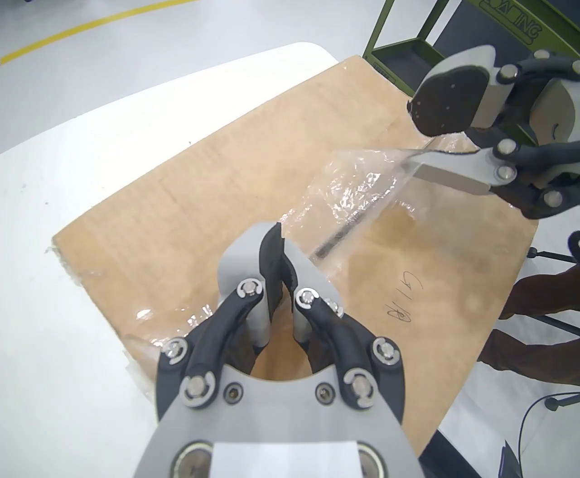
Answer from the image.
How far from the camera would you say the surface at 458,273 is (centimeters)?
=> 15.2 centimeters
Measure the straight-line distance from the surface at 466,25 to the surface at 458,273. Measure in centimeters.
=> 142.9 centimeters
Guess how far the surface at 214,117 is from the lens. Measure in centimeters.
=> 37.1 centimeters
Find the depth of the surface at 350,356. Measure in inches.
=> 2.6 inches
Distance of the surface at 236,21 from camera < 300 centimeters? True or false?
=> true
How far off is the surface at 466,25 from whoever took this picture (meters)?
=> 0.857 meters
